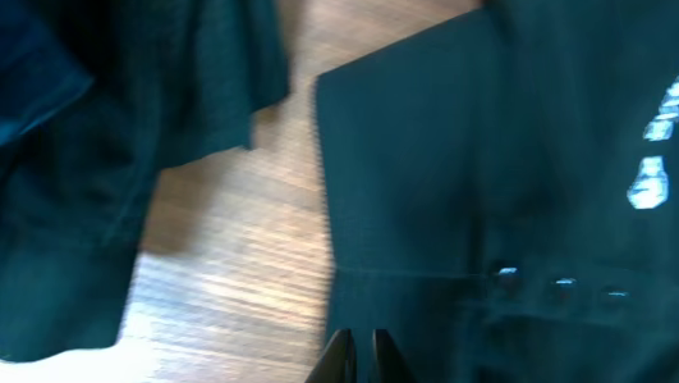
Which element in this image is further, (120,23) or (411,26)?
(411,26)

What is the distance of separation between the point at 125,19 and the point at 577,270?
0.181 metres

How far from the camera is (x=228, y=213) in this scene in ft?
0.554

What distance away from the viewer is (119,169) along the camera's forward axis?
0.113 metres

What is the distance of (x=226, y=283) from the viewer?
17.3 cm

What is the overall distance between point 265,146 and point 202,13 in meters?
0.059

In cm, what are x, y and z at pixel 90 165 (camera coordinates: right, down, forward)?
(-6.5, -0.7, 11.2)

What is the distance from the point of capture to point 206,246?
17.0 centimetres

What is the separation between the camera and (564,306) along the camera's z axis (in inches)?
6.59

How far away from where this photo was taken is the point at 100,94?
0.107 meters

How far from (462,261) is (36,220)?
133 mm

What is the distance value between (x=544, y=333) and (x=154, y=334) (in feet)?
0.552

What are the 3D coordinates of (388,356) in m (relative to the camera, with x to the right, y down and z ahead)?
(0.009, 0.031, 0.076)

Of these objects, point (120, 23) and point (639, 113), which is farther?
point (639, 113)

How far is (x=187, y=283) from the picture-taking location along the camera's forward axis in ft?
0.562

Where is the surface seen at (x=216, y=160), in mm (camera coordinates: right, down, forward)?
(-47, -12, 165)

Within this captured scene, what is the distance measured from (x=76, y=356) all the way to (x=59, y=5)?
0.137 metres

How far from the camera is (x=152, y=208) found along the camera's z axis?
16.5 cm

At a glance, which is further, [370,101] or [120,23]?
[370,101]

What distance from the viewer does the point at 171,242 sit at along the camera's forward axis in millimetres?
168

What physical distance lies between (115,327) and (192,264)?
43mm
